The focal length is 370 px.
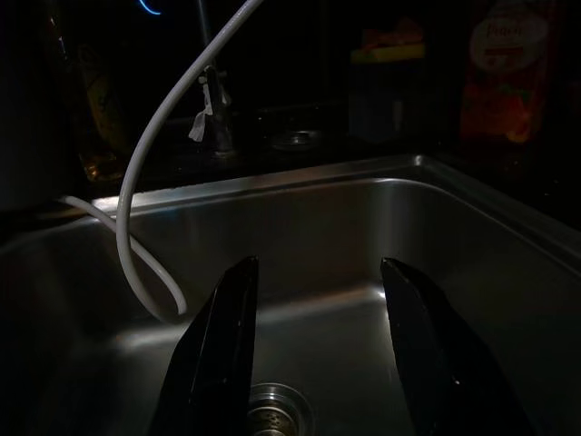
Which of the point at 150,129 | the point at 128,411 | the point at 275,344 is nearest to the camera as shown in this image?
the point at 150,129

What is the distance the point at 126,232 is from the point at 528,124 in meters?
0.455

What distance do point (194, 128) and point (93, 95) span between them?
0.394 feet

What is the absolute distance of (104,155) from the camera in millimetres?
461

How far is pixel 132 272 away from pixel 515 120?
1.476ft

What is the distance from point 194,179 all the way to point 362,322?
0.297 metres

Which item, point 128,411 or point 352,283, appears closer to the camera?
point 128,411

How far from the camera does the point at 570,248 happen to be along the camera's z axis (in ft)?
0.944

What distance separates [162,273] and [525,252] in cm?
38.1

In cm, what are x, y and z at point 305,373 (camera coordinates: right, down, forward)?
(2.1, 20.0, 44.8)

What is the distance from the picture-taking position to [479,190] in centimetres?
39.3

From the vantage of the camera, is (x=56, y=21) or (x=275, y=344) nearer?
(x=56, y=21)

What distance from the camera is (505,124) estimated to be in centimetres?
43.8

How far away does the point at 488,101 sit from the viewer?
0.443 metres

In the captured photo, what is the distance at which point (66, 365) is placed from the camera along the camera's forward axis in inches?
17.25

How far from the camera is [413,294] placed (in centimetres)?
8.7

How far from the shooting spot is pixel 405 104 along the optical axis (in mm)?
493

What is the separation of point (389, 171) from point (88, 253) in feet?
1.298

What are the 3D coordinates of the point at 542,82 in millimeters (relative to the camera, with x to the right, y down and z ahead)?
(286, -143, 412)

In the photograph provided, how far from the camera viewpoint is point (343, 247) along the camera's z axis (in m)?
0.505

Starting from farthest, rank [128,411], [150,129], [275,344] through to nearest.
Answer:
[275,344] > [128,411] > [150,129]

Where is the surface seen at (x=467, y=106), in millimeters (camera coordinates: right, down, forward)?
(228, -131, 464)

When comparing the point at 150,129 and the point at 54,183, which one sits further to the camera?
the point at 54,183
